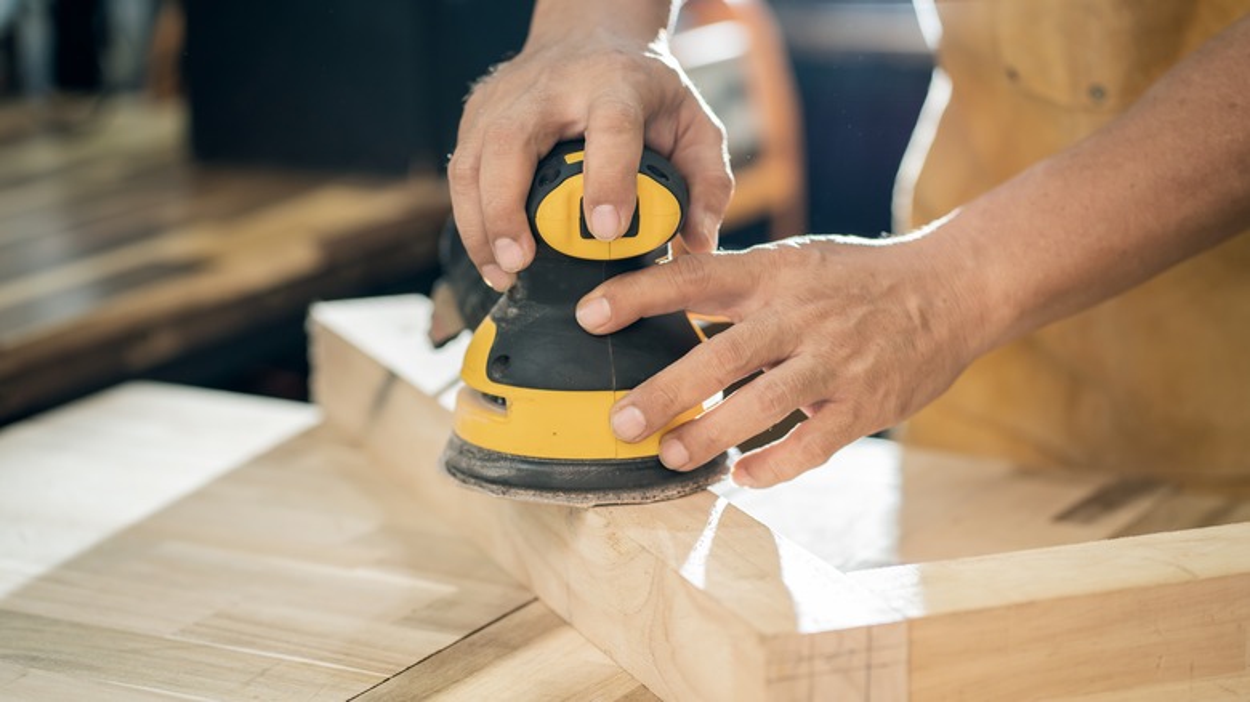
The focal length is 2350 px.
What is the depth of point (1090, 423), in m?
1.376
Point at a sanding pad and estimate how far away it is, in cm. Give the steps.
Position in the image: (574, 476)
Edges: (443, 467), (718, 480)
Span in the image = √((718 − 443)² + (480 − 467)²) = 275 px
True span ≈ 12.2 cm
Distance from the camera = focal length × true span / span in the image = 2350 × 12.2 / 275 = 104.3 cm
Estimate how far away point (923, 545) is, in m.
1.143
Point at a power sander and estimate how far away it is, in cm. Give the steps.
Position in the image: (571, 366)
Edges: (545, 500), (645, 151)
Span in the image = √((645 − 545)² + (500 − 151)²) = 363 px
True span ≈ 16.0 cm
Distance from the camera = focal length × true span / span in the image = 2350 × 16.0 / 363 = 103.6 cm
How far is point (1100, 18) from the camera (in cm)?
128.2
